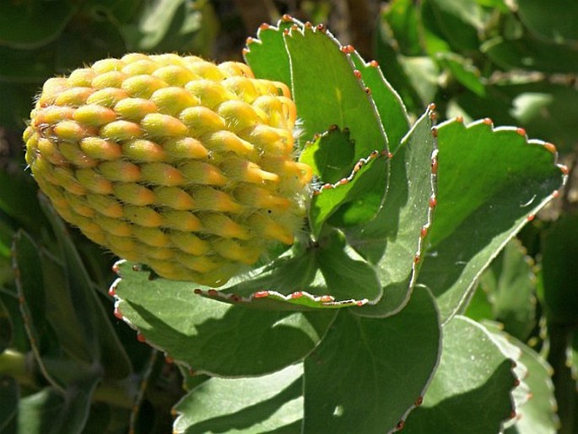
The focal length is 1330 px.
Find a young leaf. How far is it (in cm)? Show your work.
Position in the image: (213, 328)
Edges: (117, 302), (308, 351)
Size in the image = √((308 − 117)² + (351 − 302)²) = 197 px
Physical size ≈ 5.3 cm
Distance = focal length × physical size ÷ size in the image = 1330 × 5.3 ÷ 197 = 35.8 cm
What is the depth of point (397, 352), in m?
0.353
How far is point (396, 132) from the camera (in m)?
0.362
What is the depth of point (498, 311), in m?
0.470
